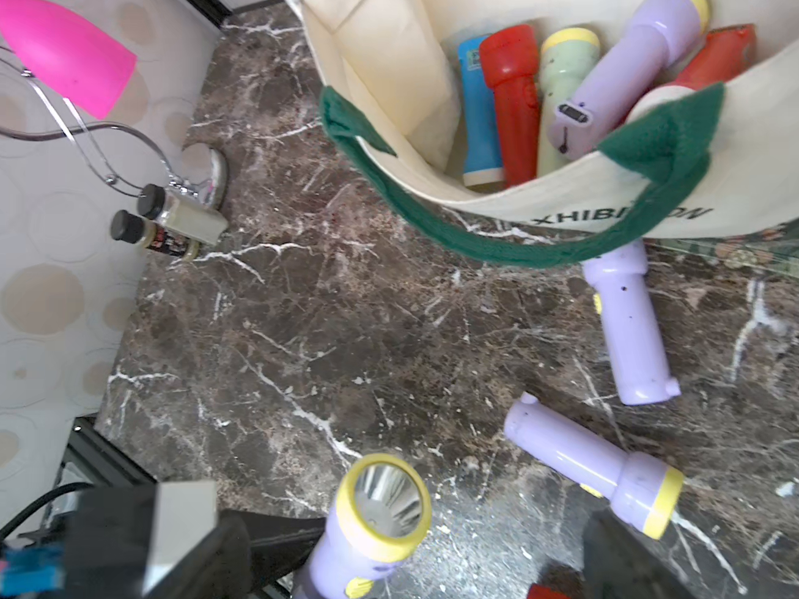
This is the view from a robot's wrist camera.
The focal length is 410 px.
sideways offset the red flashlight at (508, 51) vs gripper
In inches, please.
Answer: Best guess: 2.7 inches to the right.
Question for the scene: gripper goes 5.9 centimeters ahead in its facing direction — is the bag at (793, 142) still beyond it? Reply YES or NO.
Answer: YES
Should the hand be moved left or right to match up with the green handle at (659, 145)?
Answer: Right!
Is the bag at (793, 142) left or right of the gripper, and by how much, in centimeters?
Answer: From here, 14.1 centimeters to the right.
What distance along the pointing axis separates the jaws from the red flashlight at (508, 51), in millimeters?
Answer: Close to 304 millimeters.
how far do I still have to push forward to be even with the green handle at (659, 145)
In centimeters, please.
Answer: 7.9 centimeters forward.
